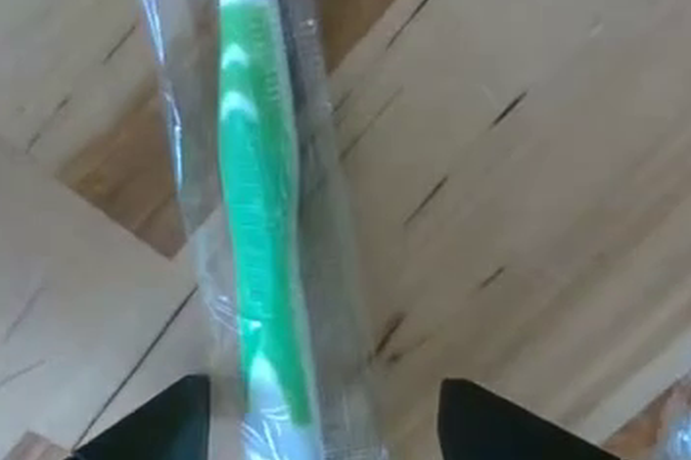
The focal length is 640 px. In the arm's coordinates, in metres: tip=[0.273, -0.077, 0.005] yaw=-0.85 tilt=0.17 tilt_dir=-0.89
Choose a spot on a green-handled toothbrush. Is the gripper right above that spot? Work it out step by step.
Green-handled toothbrush: pixel (257, 141)
Going straight down, the gripper lands at: (322, 411)
Offset right in the image ≈ -0.011 m
Offset up in the image ≈ 0.046 m
Image right, in the arm's axes = (cos(yaw), sin(yaw)) = (cos(-0.85), sin(-0.85)) = (0.660, -0.751)
Image up, in the arm's axes = (-sin(yaw), cos(yaw)) = (0.751, 0.660)
Move = offset right · image right + offset up · image up = -0.011 · (0.660, -0.751) + 0.046 · (0.751, 0.660) = (0.027, 0.039) m
Target = tip + move = (0.273, -0.077) + (0.027, 0.039) = (0.300, -0.038) m
Length of the move = √(0.027² + 0.039²) = 0.047 m
Lined up (within 0.02 m)? 0.047 ≥ 0.02, so no
